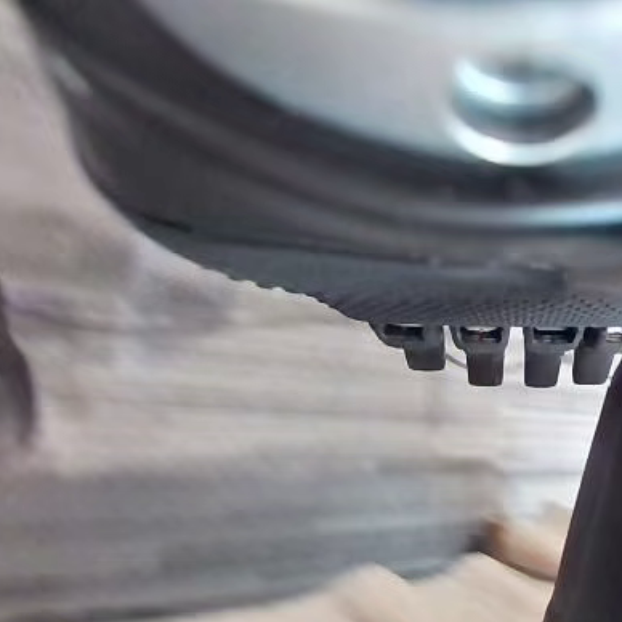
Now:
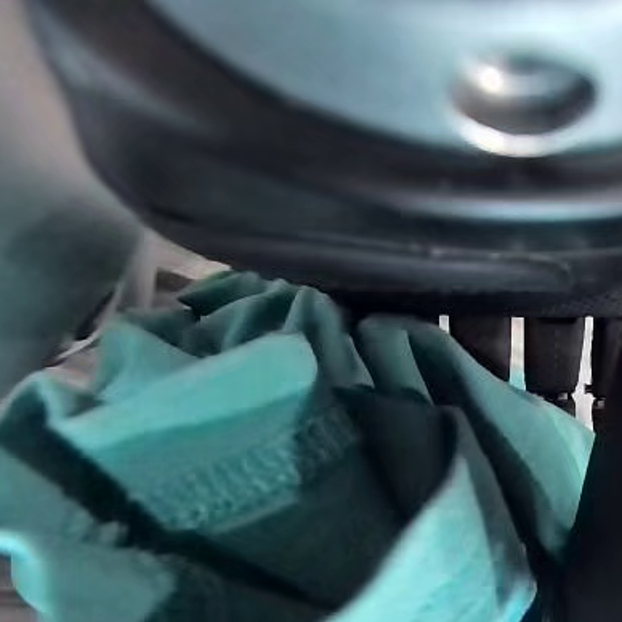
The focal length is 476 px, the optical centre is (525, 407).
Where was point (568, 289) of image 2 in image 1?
on the gripper
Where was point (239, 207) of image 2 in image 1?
on the gripper
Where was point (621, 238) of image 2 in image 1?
on the gripper
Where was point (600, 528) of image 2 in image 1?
on the gripper
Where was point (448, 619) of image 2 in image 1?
out of view
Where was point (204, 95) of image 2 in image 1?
on the gripper
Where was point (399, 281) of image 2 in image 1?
on the gripper
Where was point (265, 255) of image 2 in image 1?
on the gripper
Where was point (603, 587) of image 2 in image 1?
on the gripper
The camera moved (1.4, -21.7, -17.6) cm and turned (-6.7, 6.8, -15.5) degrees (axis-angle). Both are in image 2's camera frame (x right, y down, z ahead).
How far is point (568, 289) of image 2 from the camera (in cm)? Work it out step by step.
Same point in image 1: it moves with the camera, so can't triangulate
Depth by eye ≈ 6.7 cm
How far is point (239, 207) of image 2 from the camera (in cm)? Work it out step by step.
Same point in image 1: it moves with the camera, so can't triangulate
Depth by eye ≈ 5.2 cm
